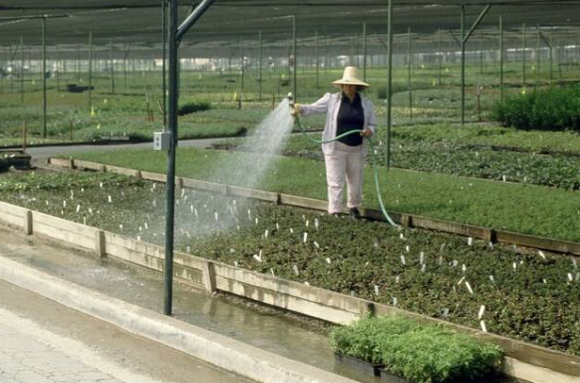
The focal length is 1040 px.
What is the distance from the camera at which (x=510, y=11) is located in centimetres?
2451

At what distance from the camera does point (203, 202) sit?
14824 mm

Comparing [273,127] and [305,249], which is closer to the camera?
[305,249]

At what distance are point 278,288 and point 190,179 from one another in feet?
25.4

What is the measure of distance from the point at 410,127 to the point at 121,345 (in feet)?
57.7

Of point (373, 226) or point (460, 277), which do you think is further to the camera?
point (373, 226)

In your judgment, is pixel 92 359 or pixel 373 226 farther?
pixel 373 226

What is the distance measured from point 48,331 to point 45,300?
1288mm

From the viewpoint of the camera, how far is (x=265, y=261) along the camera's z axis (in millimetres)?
10180

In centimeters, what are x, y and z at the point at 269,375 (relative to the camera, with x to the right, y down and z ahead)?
(-14, 127, 721)

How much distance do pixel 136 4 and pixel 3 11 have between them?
464 centimetres

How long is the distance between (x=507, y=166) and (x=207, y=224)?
22.4 ft

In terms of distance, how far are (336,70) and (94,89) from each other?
79.0 ft

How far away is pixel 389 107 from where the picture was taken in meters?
17.2

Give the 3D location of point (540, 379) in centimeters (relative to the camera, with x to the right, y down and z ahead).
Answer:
(160, 120, 672)

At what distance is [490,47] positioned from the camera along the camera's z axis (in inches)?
2430

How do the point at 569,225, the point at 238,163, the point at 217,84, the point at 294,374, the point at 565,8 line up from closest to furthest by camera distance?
1. the point at 294,374
2. the point at 569,225
3. the point at 238,163
4. the point at 565,8
5. the point at 217,84

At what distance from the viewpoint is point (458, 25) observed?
32.1 m

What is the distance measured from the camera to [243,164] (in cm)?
1942

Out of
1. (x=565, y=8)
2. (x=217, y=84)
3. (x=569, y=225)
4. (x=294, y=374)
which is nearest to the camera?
(x=294, y=374)

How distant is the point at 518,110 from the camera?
83.7 ft

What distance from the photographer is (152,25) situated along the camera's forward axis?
28816 millimetres

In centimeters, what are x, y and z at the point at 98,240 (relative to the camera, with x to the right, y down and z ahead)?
(-215, 54, 1169)
